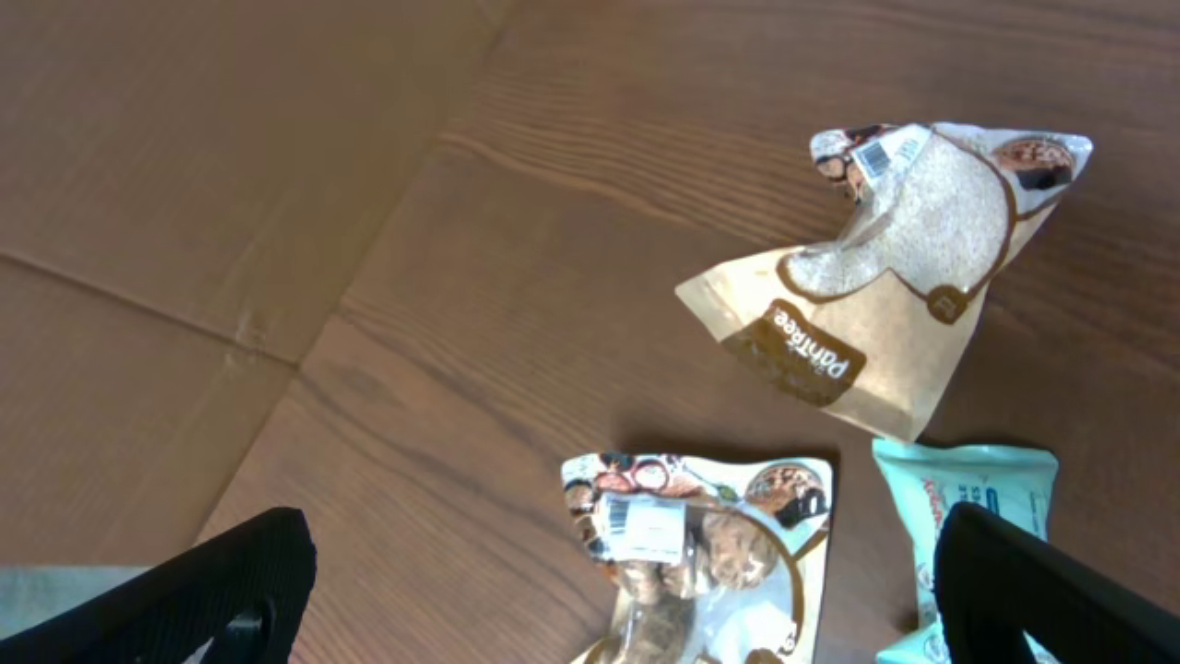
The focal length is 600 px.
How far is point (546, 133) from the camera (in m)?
0.534
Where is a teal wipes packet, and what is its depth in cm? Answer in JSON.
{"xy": [992, 476], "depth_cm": 29.5}
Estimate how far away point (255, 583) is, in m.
0.084
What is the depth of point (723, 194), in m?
0.442
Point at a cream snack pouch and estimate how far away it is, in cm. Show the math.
Location: (845, 314)
Edge pixels: (781, 390), (944, 124)
Span in the image = √((944 - 781)² + (390 - 124)²) = 312 px
Actual span ≈ 18.6 cm
Distance from the camera = focal length × actual span / span in the image = 600 × 18.6 / 312 = 35.8 cm
